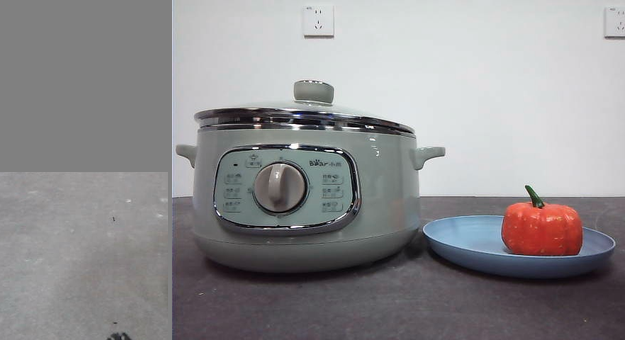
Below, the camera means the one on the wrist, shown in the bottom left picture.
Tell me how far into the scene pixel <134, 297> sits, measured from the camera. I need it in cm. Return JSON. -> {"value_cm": 33.0}
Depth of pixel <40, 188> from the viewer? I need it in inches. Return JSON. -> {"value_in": 25.8}
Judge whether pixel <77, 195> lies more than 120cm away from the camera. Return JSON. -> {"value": false}
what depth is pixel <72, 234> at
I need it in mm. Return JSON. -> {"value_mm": 467}
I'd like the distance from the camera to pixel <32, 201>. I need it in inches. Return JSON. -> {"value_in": 23.4}
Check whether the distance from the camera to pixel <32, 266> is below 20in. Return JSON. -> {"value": true}
